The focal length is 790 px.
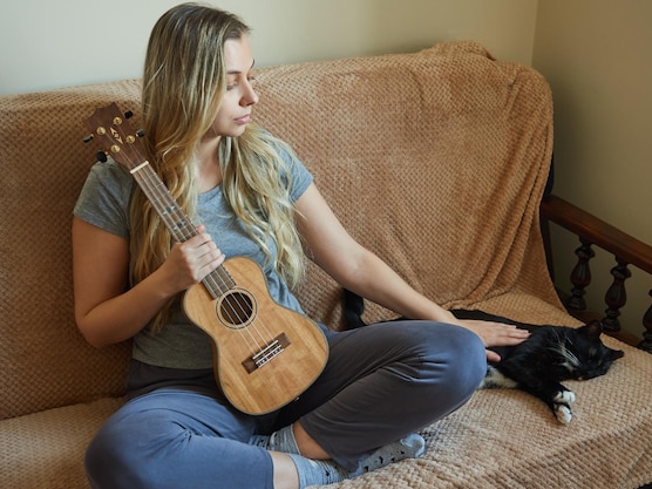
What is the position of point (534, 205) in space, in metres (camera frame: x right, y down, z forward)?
(0.52, -0.10, 1.97)

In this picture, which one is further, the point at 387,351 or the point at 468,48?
the point at 468,48

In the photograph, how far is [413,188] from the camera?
1.90 metres

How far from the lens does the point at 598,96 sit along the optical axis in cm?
205

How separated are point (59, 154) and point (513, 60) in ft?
4.27

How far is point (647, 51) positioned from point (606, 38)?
14cm

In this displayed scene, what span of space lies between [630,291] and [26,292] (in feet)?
4.82

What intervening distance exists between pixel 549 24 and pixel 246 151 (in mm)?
1090

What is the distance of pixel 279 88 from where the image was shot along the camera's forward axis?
1.76m

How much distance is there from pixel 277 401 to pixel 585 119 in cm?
118

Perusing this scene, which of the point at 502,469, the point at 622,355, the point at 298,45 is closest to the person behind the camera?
the point at 502,469

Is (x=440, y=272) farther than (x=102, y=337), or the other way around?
(x=440, y=272)

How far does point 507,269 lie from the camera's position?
2.01m

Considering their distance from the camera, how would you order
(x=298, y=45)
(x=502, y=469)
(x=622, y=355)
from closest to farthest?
(x=502, y=469), (x=622, y=355), (x=298, y=45)

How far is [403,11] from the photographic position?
2.08 m

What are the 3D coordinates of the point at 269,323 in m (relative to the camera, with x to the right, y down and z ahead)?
(-0.11, 0.15, 1.49)

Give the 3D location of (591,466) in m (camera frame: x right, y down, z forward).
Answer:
(0.50, 0.42, 1.50)

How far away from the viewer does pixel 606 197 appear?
2.08 metres

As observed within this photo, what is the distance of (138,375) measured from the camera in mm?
1540

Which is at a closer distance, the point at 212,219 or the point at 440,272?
the point at 212,219

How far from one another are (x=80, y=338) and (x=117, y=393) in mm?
149

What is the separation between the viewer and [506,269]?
6.61 feet

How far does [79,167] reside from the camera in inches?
63.5
